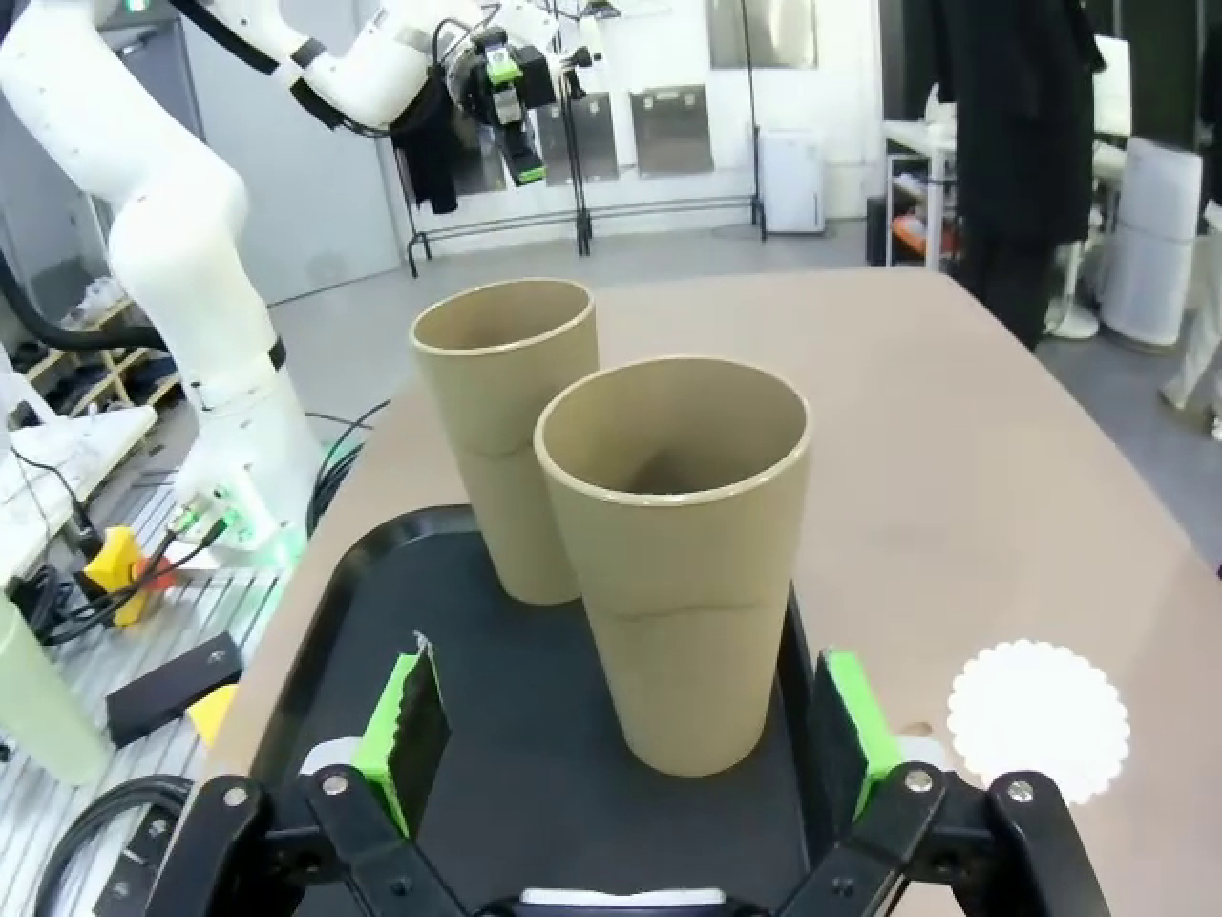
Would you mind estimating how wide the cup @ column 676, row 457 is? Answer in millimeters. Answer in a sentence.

The cup @ column 676, row 457 measures 70 mm across.

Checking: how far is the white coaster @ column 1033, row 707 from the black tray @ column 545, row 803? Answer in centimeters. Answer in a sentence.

The 3D distance between the white coaster @ column 1033, row 707 and the black tray @ column 545, row 803 comes to 22.6 cm.

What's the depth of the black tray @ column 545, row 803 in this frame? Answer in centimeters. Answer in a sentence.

The depth of the black tray @ column 545, row 803 is 26.9 cm.

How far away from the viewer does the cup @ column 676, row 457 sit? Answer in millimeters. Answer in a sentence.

The z-distance from the camera to the cup @ column 676, row 457 is 260 mm.

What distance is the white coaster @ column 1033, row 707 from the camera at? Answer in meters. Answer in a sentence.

From the lens, the white coaster @ column 1033, row 707 is about 0.270 m away.

